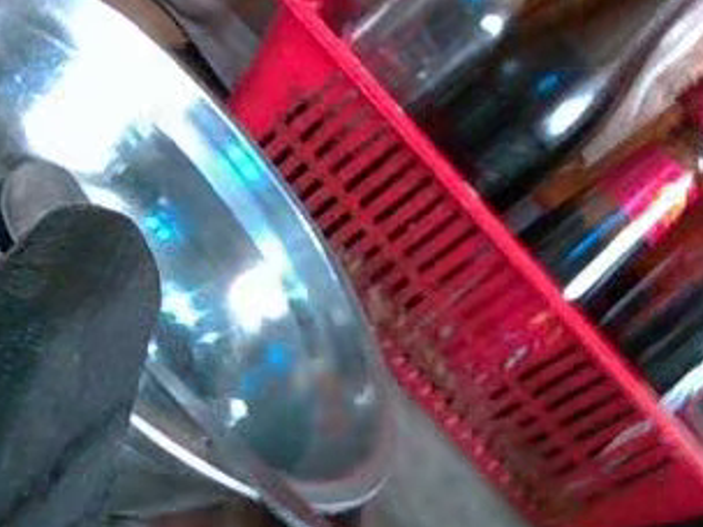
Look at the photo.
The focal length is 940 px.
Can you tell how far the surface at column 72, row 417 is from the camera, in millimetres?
Depth: 73mm.
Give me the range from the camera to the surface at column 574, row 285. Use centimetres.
40.7cm from the camera.
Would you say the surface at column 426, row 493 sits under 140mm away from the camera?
Nope.
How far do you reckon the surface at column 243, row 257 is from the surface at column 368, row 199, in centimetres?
Somewhere around 13.4cm.
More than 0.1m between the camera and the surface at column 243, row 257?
Yep.
